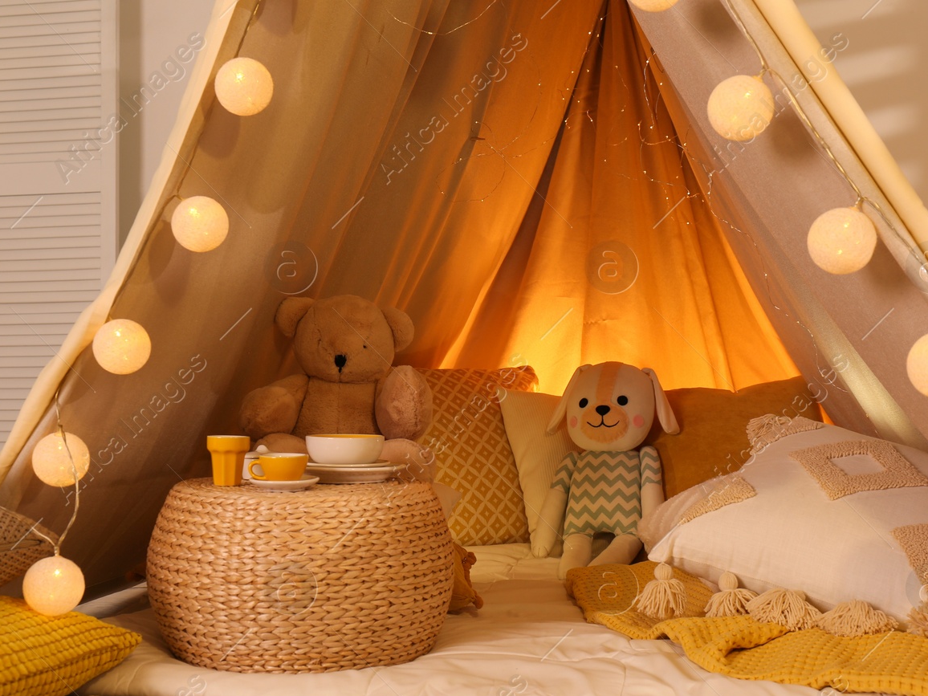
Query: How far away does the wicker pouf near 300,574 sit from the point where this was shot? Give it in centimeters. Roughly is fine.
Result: Maybe 133 centimeters.
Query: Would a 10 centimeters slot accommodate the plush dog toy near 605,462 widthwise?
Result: no
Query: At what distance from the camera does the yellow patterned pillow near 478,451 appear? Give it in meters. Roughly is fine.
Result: Approximately 2.00 meters.
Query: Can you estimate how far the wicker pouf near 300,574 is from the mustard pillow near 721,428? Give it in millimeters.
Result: I'd say 885 millimeters.
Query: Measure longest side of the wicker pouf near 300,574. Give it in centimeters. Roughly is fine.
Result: I'd say 36 centimeters.
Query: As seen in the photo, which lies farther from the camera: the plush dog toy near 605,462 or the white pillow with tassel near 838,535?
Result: It would be the plush dog toy.
